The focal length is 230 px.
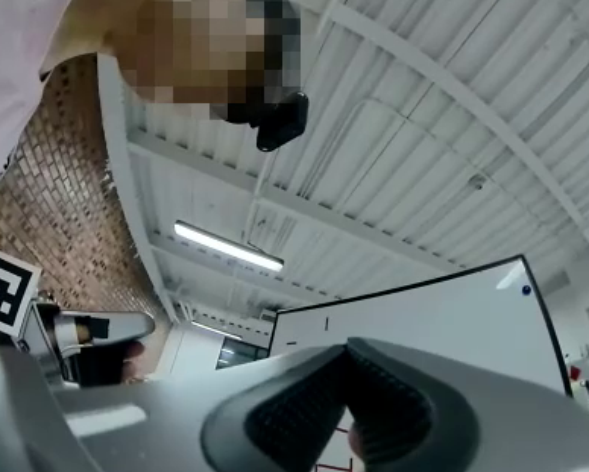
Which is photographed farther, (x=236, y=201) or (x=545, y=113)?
(x=236, y=201)

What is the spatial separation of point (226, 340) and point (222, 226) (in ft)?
14.184

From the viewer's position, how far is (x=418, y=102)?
1305mm

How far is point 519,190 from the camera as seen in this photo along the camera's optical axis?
1497 millimetres

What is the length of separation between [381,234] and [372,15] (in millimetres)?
1945

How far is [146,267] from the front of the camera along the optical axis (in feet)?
11.752

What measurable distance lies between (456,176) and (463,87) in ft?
2.794

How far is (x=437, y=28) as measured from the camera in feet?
3.011

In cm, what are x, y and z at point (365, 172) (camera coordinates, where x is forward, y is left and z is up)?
(185.5, -59.3, 55.2)

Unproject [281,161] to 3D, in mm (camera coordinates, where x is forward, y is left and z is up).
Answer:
(1980, 126, 649)

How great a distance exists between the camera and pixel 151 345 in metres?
4.539

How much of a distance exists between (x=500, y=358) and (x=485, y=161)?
1716 mm

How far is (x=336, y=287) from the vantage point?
3483mm

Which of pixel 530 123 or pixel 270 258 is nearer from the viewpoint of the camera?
pixel 530 123

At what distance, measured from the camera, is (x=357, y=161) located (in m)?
1.801

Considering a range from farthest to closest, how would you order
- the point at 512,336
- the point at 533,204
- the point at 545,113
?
the point at 533,204, the point at 545,113, the point at 512,336

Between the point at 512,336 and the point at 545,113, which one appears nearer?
the point at 512,336

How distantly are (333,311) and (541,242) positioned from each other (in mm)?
2969

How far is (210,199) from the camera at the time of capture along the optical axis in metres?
2.544

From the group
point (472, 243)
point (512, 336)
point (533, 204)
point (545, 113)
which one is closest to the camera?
point (512, 336)

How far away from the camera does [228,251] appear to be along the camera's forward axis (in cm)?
242.3

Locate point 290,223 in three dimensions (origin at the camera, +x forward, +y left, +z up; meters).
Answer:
(2.578, 0.045, 0.134)

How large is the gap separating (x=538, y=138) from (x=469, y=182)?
28.69 inches
